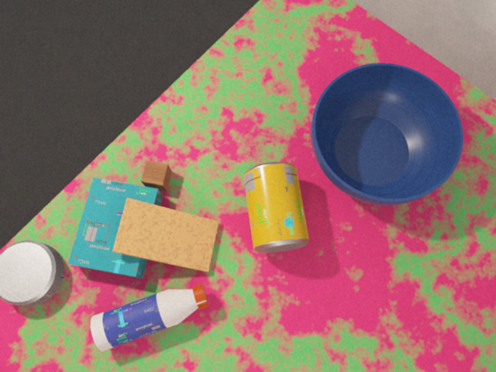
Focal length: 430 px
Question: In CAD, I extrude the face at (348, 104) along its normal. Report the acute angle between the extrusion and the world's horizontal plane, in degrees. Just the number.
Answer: 43

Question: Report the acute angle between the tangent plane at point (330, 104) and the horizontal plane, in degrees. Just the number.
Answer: 64

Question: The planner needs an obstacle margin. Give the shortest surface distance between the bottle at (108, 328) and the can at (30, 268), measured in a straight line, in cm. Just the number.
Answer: 6.8

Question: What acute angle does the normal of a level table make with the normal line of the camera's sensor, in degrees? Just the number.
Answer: 16

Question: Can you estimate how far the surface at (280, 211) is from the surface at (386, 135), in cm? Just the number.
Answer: 22.5

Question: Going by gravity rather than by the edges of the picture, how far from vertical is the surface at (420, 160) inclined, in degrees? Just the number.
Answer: 48

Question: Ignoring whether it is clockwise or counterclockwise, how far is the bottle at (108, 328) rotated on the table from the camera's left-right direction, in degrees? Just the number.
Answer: 19

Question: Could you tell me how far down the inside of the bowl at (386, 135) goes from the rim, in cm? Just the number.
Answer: 7.7

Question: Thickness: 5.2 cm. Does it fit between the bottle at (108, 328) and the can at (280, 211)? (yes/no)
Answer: yes

